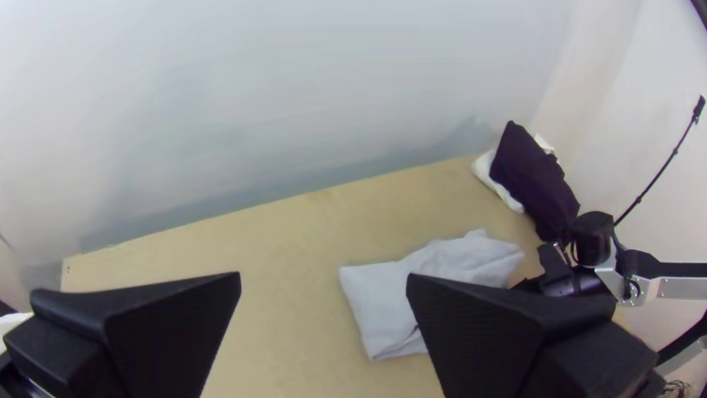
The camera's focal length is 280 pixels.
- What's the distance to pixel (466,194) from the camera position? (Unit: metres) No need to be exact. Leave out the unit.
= 0.59
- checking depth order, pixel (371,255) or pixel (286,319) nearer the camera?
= pixel (286,319)
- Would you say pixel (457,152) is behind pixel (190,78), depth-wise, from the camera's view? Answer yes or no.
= yes
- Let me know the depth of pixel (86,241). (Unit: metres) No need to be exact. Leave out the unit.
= 0.48
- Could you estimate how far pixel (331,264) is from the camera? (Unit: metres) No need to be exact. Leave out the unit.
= 0.45
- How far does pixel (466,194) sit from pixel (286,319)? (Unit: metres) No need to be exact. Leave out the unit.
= 0.45
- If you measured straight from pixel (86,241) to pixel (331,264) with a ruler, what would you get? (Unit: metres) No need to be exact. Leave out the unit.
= 0.66
